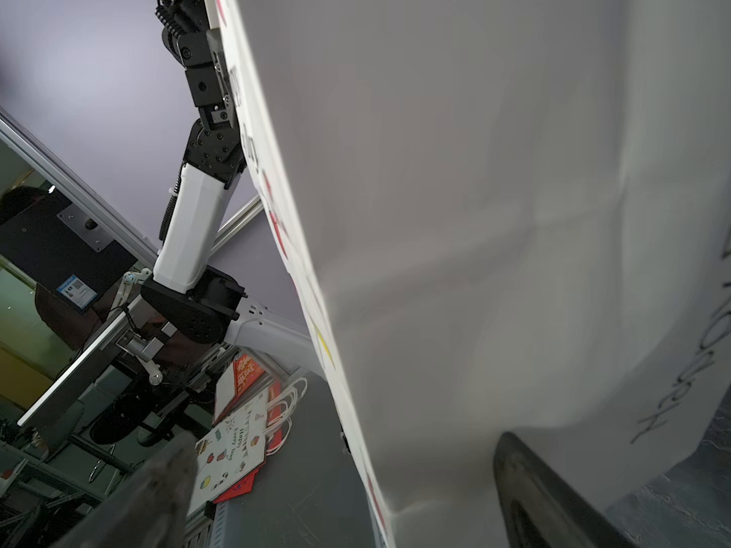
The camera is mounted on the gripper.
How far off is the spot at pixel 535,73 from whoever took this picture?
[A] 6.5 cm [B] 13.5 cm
A
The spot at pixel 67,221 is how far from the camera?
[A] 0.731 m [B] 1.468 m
A
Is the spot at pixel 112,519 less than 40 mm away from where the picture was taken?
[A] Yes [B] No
B
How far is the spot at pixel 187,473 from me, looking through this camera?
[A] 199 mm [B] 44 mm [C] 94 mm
C
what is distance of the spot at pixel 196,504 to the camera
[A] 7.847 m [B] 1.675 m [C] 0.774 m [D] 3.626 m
C
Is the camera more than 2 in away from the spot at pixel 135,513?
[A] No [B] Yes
B
